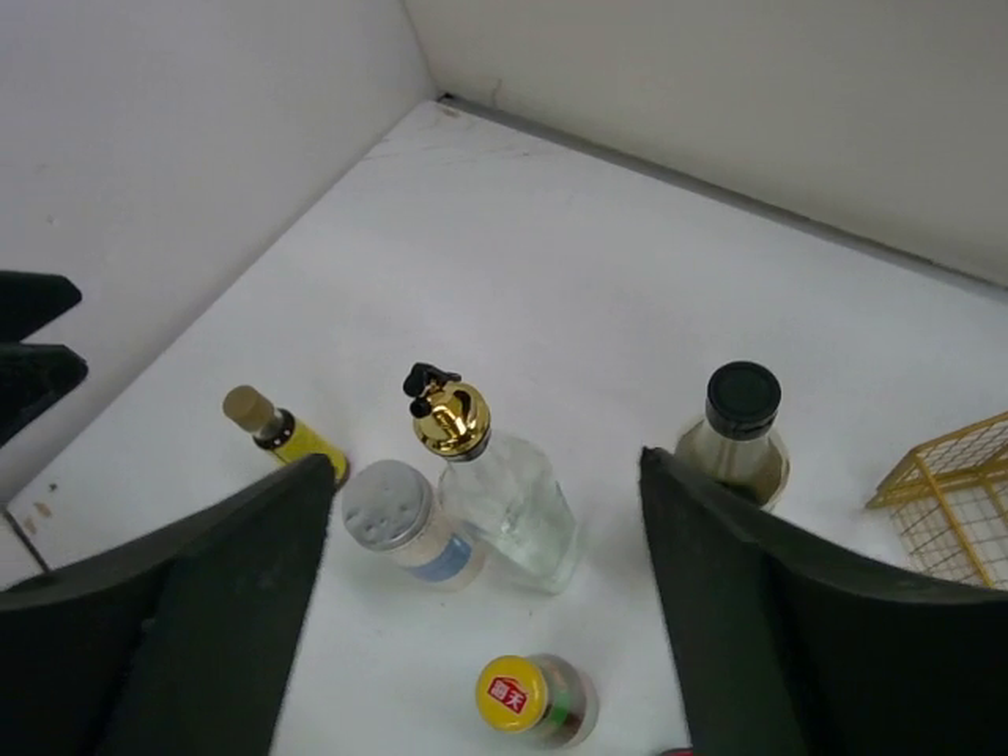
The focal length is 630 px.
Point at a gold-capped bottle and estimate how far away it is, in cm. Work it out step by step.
Location: (277, 432)
Edge pixels: (274, 455), (297, 419)
Apparent span = sqrt((297 - 274)^2 + (455 - 419)^2) = 43 px
Real span: about 3.3 cm
Distance from the camera = focal length * real span / apparent span = 630 * 3.3 / 43 = 48.3 cm
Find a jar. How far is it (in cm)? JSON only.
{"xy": [394, 515], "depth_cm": 38.7}
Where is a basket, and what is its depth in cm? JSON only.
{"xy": [953, 523], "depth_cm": 34.6}
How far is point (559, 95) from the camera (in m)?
0.705
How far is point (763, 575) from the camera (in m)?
0.078
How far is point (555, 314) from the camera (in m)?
0.614
